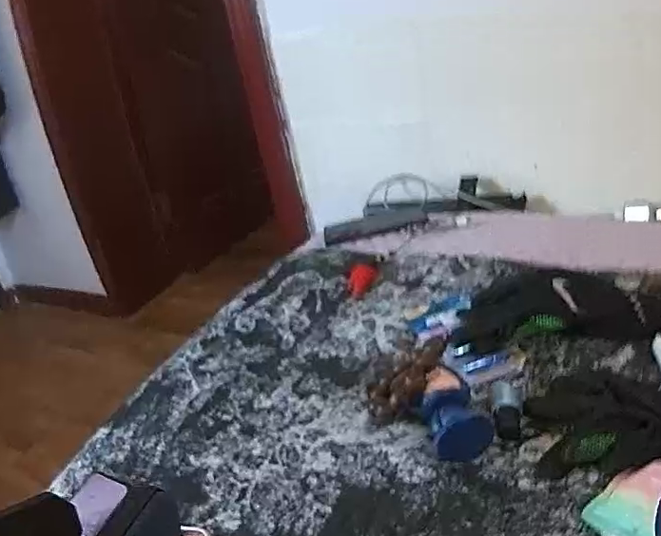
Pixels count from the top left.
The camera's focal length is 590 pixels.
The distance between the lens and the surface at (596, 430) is 0.403 meters.
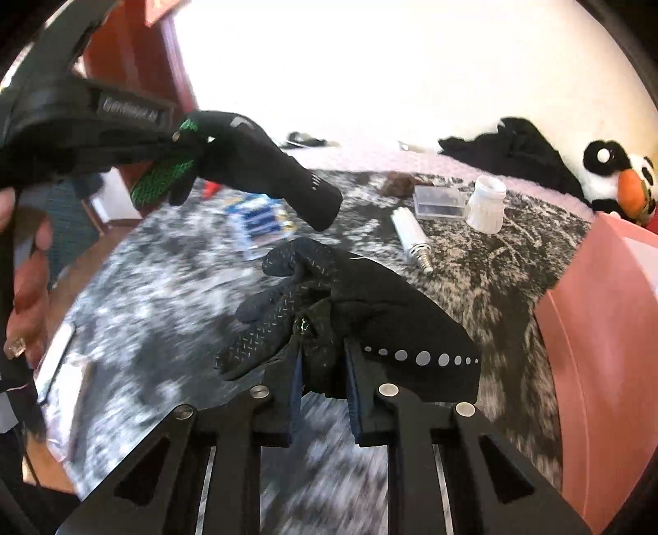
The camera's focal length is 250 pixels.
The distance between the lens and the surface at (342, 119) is 0.563 meters.
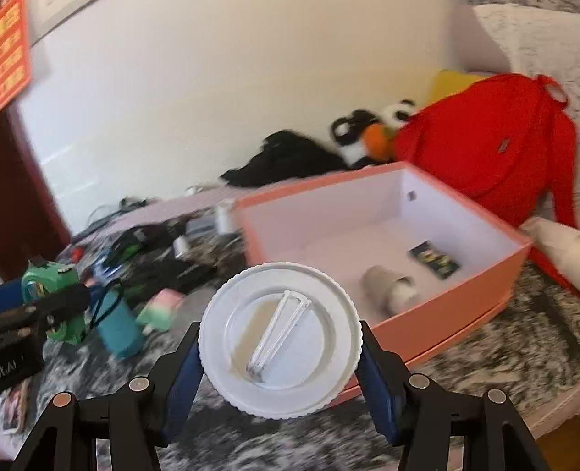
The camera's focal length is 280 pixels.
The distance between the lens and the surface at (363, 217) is 0.525 meters.
